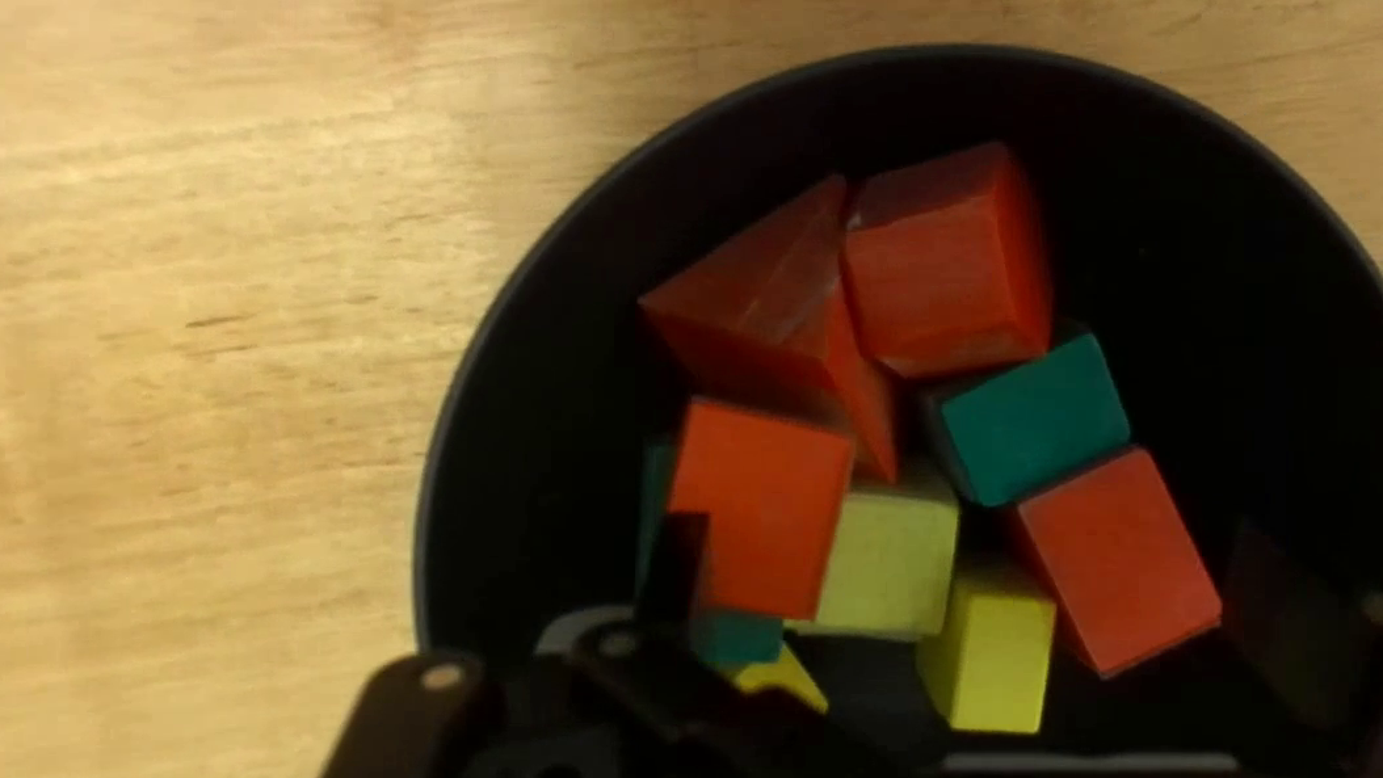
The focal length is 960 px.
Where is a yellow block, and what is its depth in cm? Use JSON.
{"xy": [1003, 656], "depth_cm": 18.5}
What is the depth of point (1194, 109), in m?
0.147
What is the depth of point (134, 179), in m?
0.198
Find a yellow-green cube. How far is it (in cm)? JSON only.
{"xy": [891, 560], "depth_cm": 18.4}
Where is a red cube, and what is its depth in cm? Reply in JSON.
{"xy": [1119, 560], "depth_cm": 17.9}
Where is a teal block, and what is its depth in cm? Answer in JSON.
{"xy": [1039, 417], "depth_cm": 17.8}
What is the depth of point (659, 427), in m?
0.204
